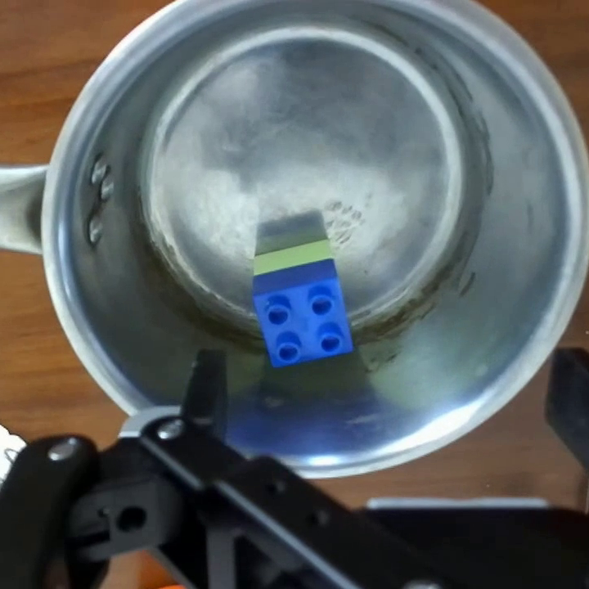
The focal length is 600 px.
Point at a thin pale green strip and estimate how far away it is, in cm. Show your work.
Position in the image: (311, 252)
Edges: (253, 266), (330, 248)
Span in pixels = sqrt((330 - 253)**2 + (266 - 248)**2) = 79 px
Real span ~ 3.0 cm
Distance = focal length * real span / span in pixels = 600 * 3.0 / 79 = 22.8 cm
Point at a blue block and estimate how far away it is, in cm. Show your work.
Position in the image: (296, 293)
Edges: (291, 267), (311, 360)
Span in pixels = sqrt((311 - 291)**2 + (360 - 267)**2) = 95 px
Real span ~ 3.4 cm
Distance = focal length * real span / span in pixels = 600 * 3.4 / 95 = 21.5 cm
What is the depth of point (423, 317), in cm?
23.3
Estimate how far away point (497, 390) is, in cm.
18.5
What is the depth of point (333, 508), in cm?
8.7
